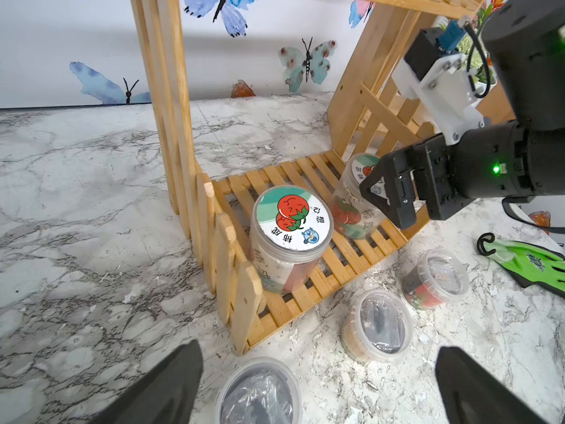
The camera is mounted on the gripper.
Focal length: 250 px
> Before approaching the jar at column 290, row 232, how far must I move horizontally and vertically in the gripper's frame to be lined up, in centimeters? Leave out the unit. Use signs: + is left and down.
+2.6, +3.5
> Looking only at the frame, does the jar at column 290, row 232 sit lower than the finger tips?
no
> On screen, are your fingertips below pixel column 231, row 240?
yes
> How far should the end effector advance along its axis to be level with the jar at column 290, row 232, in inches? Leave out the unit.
5.7
